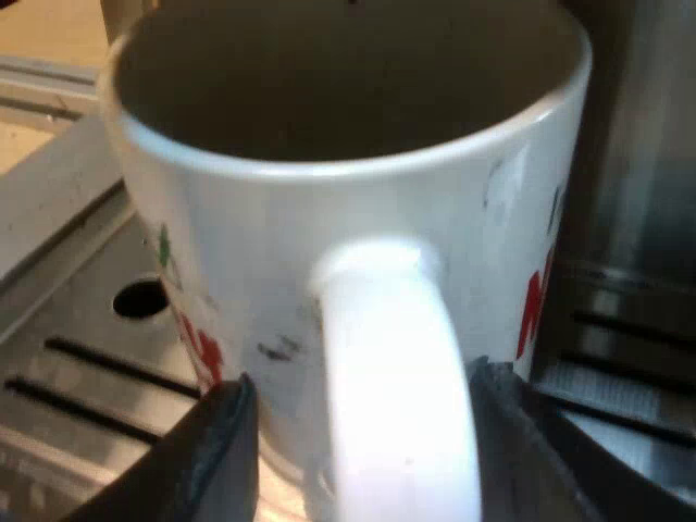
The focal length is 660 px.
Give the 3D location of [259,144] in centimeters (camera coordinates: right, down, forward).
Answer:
(-2.6, -3.4, 17.7)

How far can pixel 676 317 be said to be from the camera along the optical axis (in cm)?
19.4

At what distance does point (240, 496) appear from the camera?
4.21 inches

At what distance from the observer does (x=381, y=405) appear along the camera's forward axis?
0.274ft

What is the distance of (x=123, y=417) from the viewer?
18.3 centimetres

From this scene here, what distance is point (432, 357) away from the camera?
0.09m

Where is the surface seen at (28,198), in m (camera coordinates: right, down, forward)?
(-0.132, -0.030, 0.270)

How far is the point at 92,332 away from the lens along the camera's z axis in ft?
0.68

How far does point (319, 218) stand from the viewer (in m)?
0.10

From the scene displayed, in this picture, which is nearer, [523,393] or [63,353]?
[523,393]

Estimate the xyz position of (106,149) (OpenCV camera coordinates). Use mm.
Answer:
(-111, -54, 296)

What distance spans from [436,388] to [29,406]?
0.479ft

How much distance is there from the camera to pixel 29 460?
0.569 feet

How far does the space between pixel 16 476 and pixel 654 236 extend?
0.18 m

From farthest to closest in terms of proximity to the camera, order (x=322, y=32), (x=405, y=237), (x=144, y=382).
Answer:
(x=144, y=382)
(x=322, y=32)
(x=405, y=237)

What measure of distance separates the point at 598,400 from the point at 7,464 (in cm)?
15.5

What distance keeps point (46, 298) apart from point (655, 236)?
0.627ft

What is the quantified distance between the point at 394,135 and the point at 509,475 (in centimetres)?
10.6

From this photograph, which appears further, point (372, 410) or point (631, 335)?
point (631, 335)

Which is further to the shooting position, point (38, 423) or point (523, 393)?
point (38, 423)

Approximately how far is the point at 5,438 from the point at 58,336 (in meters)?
0.04

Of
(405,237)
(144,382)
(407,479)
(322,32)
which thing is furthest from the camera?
(144,382)

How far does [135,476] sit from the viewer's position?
3.21 inches
